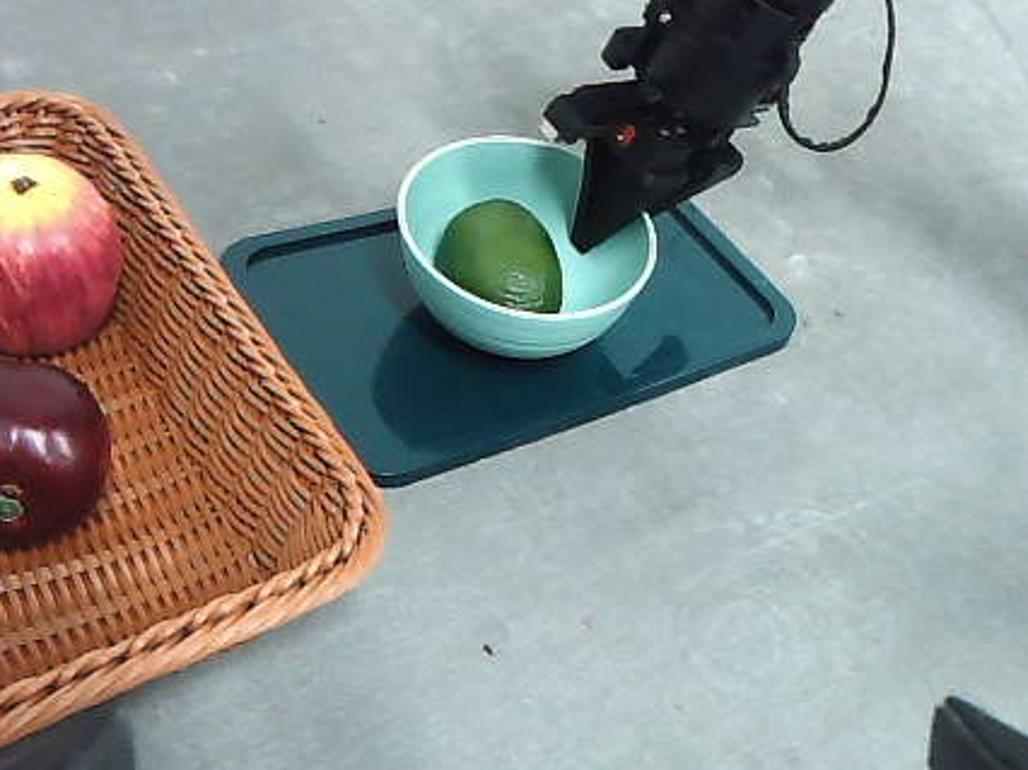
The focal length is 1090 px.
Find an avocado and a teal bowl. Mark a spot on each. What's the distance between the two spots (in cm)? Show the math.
Avocado: pixel (495, 254), depth: about 50.0 cm
Teal bowl: pixel (536, 175), depth: about 53.6 cm
Offset in the image plane: about 5.0 cm
Depth offset = 53.6 - 50.0 = 3.6 cm
Total distance = sqrt(offset in the image plane^2 + depth offset^2) = sqrt(5.0^2 + 3.6^2) = 6.2 cm
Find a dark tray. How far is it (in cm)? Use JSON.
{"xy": [425, 404], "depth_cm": 49.2}
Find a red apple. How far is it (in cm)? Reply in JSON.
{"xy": [27, 242], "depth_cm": 41.4}
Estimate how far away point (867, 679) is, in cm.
44.6
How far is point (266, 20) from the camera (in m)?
0.674
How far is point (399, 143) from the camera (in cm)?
62.2
